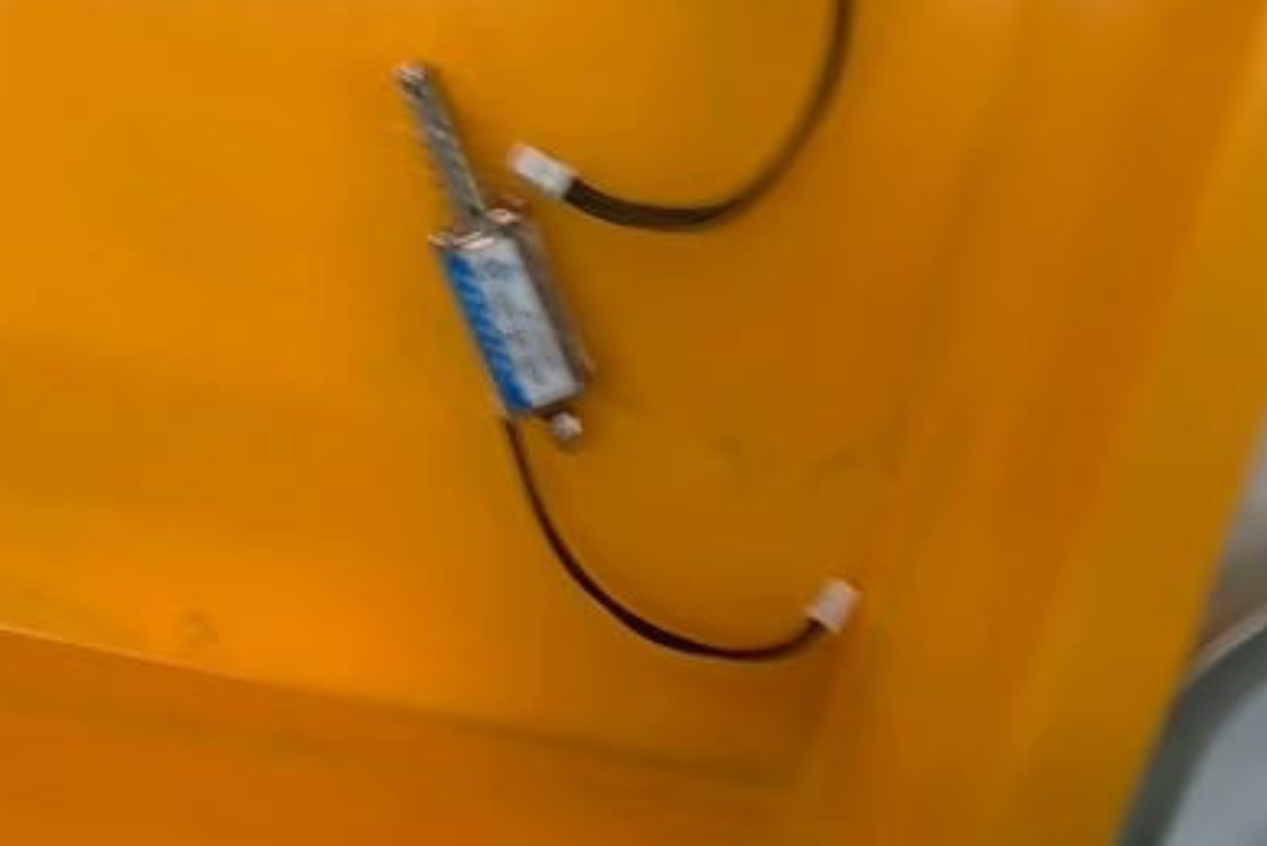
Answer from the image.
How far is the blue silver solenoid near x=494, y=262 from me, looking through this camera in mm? 187 millimeters
